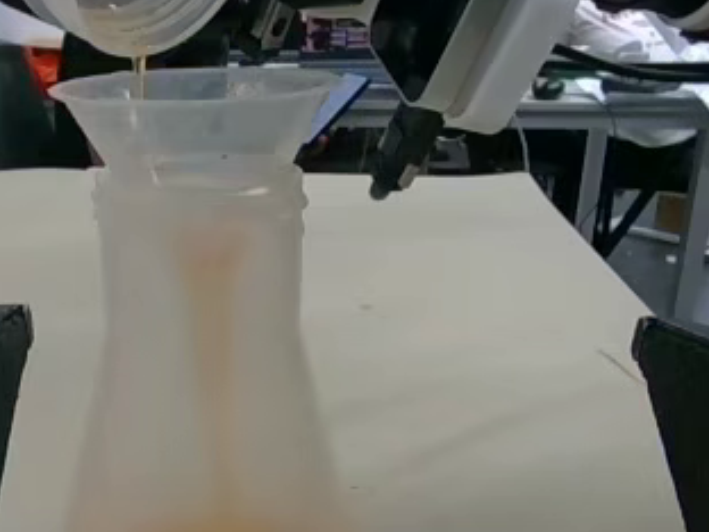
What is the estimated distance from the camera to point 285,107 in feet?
0.53

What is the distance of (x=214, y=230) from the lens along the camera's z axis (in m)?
0.16

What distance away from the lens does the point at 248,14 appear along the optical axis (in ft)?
0.76

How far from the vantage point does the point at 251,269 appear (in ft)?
0.56

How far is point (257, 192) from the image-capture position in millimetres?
163

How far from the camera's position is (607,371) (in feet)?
1.43

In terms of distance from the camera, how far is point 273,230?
169 millimetres

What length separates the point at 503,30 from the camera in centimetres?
20.0
